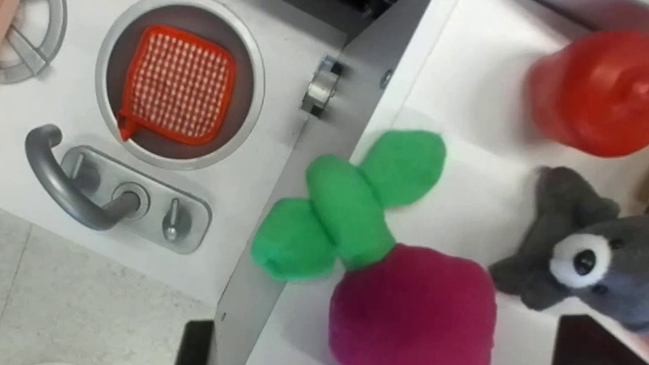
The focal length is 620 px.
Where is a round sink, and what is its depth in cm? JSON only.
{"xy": [239, 110], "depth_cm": 63.8}
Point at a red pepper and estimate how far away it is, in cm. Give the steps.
Location: (612, 94)
Opposite edges: (578, 38), (637, 150)
Size in the image = √((637 - 578)² + (150 - 38)²) = 127 px
True size ≈ 4.1 cm
Depth = focal length · true size / size in the image = 620 · 4.1 / 127 = 20.0 cm
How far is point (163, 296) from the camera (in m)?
1.148
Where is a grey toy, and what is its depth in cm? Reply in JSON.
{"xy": [624, 264], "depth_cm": 20.0}
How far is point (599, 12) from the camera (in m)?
0.213
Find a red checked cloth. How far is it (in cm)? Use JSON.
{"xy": [184, 82], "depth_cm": 63.9}
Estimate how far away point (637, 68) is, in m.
0.190
